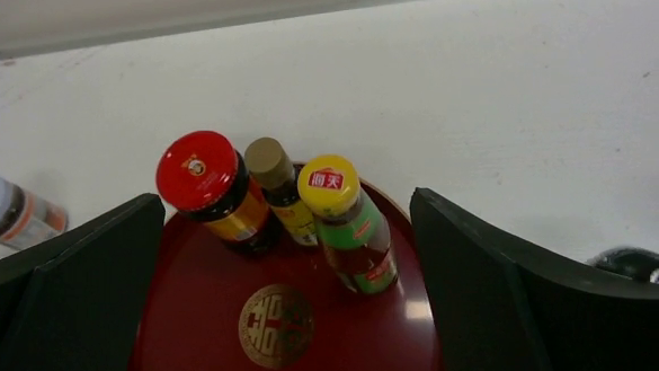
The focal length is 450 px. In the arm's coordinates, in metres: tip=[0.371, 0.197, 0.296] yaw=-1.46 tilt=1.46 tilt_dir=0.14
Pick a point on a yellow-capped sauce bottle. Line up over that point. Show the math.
Yellow-capped sauce bottle: pixel (352, 229)
Where the gripper would land: (386, 339)
Offset right in the picture ~ 0.002 m
Offset up in the picture ~ 0.037 m
Picture right, in the arm's axes = (cos(yaw), sin(yaw)) = (cos(-1.46), sin(-1.46)) = (0.111, -0.994)
Picture up, in the arm's axes = (-sin(yaw), cos(yaw)) = (0.994, 0.111)
Move = offset right * picture right + offset up * picture up = 0.002 * (0.111, -0.994) + 0.037 * (0.994, 0.111) = (0.037, 0.002) m
Target = tip + move = (0.371, 0.197) + (0.037, 0.002) = (0.408, 0.199) m
Length of the move = sqrt(0.037**2 + 0.002**2) = 0.037 m
Lined up before the move (within 0.02 m)? 0.037 >= 0.02, so no
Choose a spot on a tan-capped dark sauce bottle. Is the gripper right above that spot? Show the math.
Tan-capped dark sauce bottle: pixel (269, 165)
Where the gripper would land: (386, 339)
Offset right in the picture ~ -0.049 m
Offset up in the picture ~ 0.087 m
Picture right, in the arm's axes = (cos(yaw), sin(yaw)) = (cos(-1.46), sin(-1.46)) = (0.111, -0.994)
Picture up, in the arm's axes = (-sin(yaw), cos(yaw)) = (0.994, 0.111)
Move = offset right * picture right + offset up * picture up = -0.049 * (0.111, -0.994) + 0.087 * (0.994, 0.111) = (0.081, 0.058) m
Target = tip + move = (0.371, 0.197) + (0.081, 0.058) = (0.452, 0.255) m
Length of the move = sqrt(0.081**2 + 0.058**2) = 0.100 m
Lined up (within 0.02 m)? 0.100 >= 0.02, so no
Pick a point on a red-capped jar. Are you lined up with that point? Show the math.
Red-capped jar: pixel (204, 179)
Where the gripper would land: (386, 339)
Offset right in the picture ~ -0.105 m
Offset up in the picture ~ 0.093 m
Picture right, in the arm's axes = (cos(yaw), sin(yaw)) = (cos(-1.46), sin(-1.46)) = (0.111, -0.994)
Picture up, in the arm's axes = (-sin(yaw), cos(yaw)) = (0.994, 0.111)
Move = offset right * picture right + offset up * picture up = -0.105 * (0.111, -0.994) + 0.093 * (0.994, 0.111) = (0.081, 0.115) m
Target = tip + move = (0.371, 0.197) + (0.081, 0.115) = (0.452, 0.312) m
Length of the move = sqrt(0.081**2 + 0.115**2) = 0.141 m
Lined up (within 0.02 m)? 0.141 >= 0.02, so no
